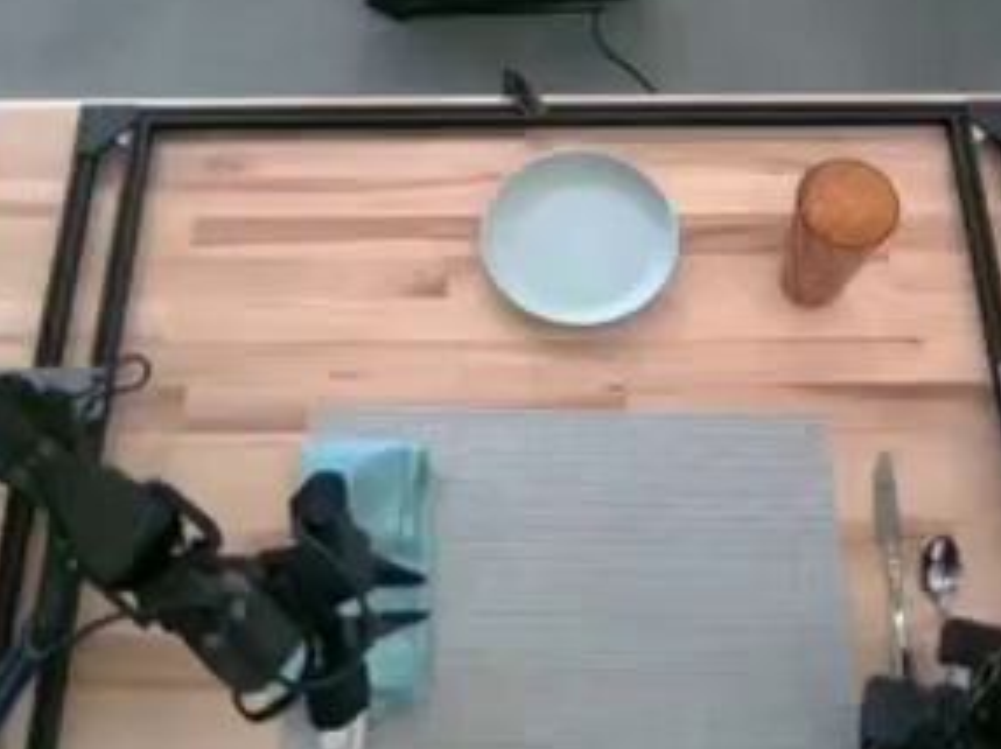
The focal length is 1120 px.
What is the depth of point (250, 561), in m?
0.804
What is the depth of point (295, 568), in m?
0.803
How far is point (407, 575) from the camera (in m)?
0.887
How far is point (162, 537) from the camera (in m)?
0.752
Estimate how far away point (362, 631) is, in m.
0.823
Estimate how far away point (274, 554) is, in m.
0.813
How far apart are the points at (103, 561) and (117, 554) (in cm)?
0.9
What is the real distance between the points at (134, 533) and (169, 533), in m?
0.023
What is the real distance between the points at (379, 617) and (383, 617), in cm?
0.4
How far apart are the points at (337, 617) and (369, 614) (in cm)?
2.3
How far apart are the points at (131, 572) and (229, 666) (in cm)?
9.7
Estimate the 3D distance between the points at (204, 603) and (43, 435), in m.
0.149
